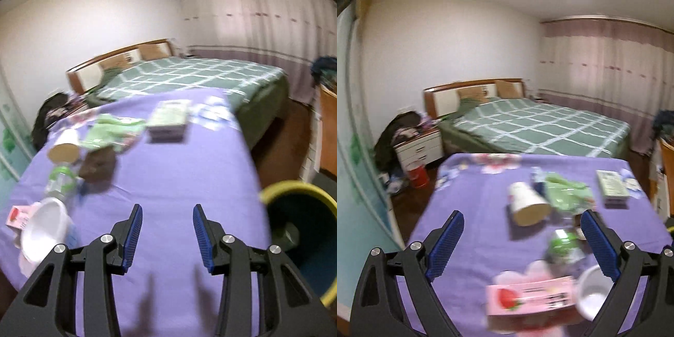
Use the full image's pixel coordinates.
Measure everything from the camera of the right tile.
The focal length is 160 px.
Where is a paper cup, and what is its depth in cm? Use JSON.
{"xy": [527, 205], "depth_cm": 29.5}
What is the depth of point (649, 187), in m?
1.369
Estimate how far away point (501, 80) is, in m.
2.455
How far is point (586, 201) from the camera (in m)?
0.364
